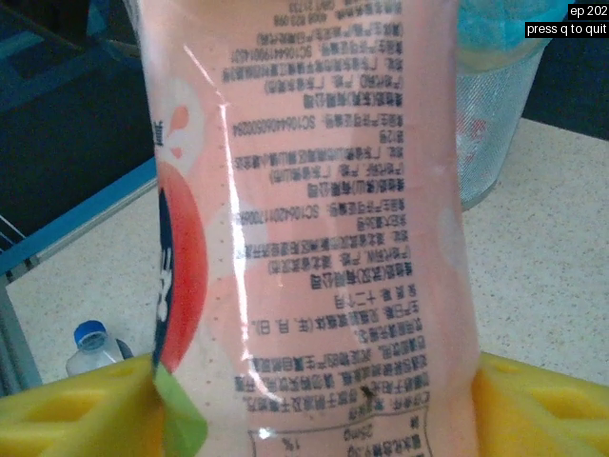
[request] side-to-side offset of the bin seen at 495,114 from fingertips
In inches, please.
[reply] right: 7.1
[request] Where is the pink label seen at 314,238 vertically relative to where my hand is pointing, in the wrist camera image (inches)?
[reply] up: 1.8
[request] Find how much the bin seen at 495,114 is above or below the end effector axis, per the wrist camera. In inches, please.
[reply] up: 0.6
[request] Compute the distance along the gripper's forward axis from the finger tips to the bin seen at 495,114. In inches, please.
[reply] 12.1
